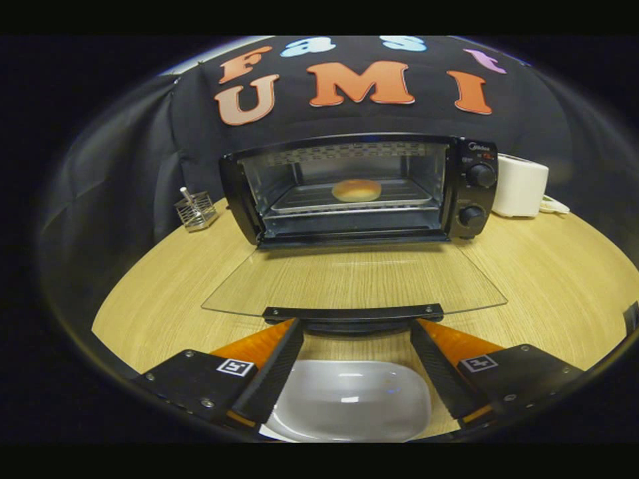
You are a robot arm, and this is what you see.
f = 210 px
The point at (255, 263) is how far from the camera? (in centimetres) 34.6 centimetres
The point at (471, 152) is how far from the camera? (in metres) 0.187 metres
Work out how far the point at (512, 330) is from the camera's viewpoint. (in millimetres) 131 millimetres
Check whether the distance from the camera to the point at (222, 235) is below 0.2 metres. nope
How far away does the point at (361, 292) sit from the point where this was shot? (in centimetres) 24.6 centimetres
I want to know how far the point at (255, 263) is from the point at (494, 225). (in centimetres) 44.4 centimetres
